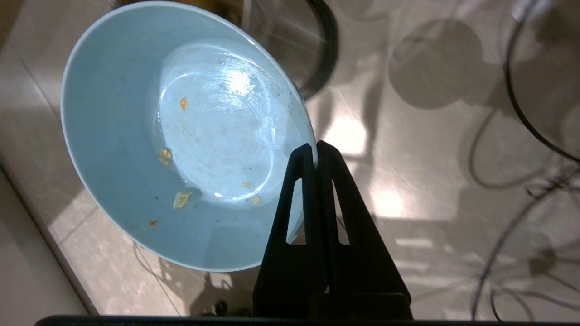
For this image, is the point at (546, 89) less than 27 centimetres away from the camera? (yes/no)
no
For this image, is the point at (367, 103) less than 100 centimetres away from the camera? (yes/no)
yes
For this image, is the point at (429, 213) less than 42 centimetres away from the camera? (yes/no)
no
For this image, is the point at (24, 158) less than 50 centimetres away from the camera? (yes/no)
no
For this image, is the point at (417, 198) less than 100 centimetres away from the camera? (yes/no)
yes
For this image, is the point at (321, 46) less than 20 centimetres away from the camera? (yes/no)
no
